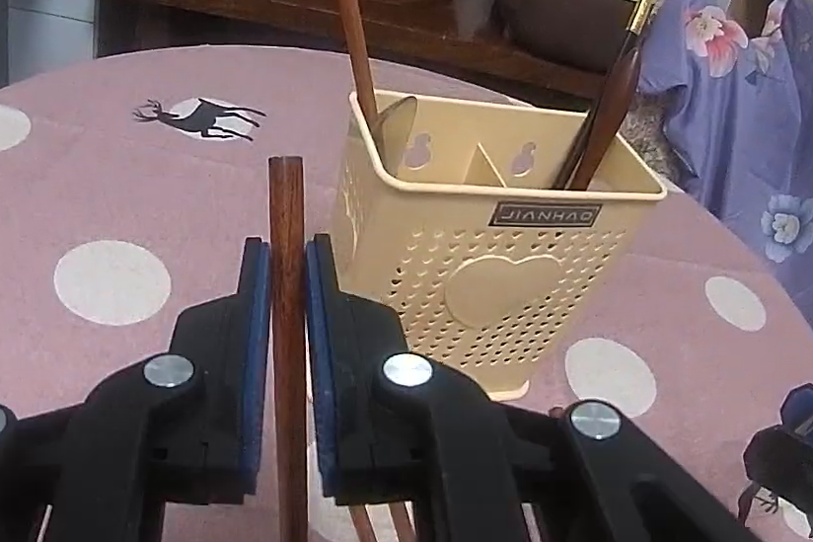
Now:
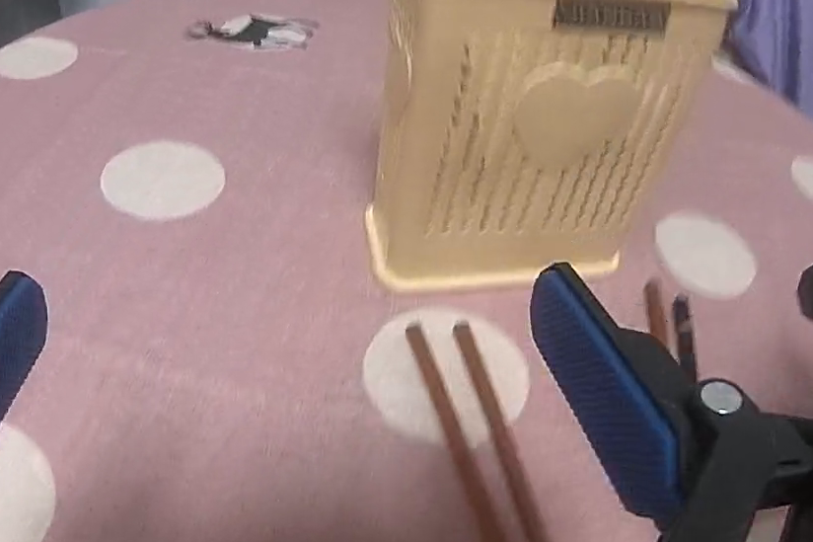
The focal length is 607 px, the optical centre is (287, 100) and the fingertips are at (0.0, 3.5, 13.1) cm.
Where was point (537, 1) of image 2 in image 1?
[478, 205]
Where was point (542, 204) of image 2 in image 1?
[461, 350]
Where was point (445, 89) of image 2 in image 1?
[385, 268]
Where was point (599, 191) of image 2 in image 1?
[516, 338]
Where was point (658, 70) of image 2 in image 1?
[584, 251]
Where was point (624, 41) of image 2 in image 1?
[554, 233]
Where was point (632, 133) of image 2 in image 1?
[554, 295]
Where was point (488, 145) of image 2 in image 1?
[419, 308]
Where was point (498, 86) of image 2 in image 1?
[434, 267]
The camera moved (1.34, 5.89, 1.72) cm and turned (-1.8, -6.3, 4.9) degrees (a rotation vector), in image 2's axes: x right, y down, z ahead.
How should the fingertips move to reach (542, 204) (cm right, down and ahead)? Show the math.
Match in image 1: (461, 350)
Lens distortion: too large to triangulate
Estimated depth ≈ 24.7 cm
Right of the camera ≈ 11.2 cm
Down from the camera ≈ 4.6 cm
Offset = (right, down, depth) - fingertips = (11.2, 4.6, 24.7) - (0.0, 3.5, 13.1) = (11.2, 1.1, 11.6) cm
Would the fingertips close on that exact spot? no
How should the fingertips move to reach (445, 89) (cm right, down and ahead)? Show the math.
Match in image 1: (385, 268)
Lens distortion: small
Without the rotation = (385, 268) rotated by (1.8, 6.3, -4.9) degrees = (467, 240)
Shift in y = 240 - 89 = 151 px
Pixels from centre = 240 - 100 = 140 px
Depth = (focal length · move down - pixels from centre · move ahead) / shift = (607 · 5.89 - 140 · 1.72) / 151 = (3575.23 - 240.8) / 151 = 3334.43 / 151 = 22.1 cm
Right of the camera = (x - centre x) · depth / focal length = (445 - 287) · 22.1 / 607 = 5.8 cm
Down from the camera = (y - centre y) · depth / focal length = (89 - 100) · 22.1 / 607 = -0.4 cm
Offset = (right, down, depth) - fingertips = (5.8, -0.4, 22.1) - (0.0, 3.5, 13.1) = (5.8, -3.9, 9.0) cm
Would the fingertips close on that exact spot? no
